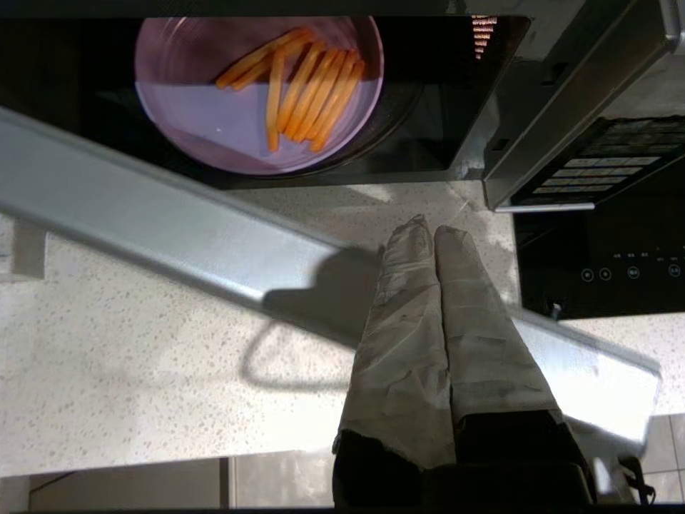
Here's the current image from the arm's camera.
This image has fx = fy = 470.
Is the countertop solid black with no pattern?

No, the countertop is pale with small speckles.

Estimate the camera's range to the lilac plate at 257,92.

416 millimetres

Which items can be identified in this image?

The image shows fries on a round plate, a microwave-like appliance, a speckled countertop, a black panel with markings, a long metallic bar and two gripper fingers.

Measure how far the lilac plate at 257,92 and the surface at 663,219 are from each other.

423 millimetres

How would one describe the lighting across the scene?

Uneven, with bright patches and dark shadows.

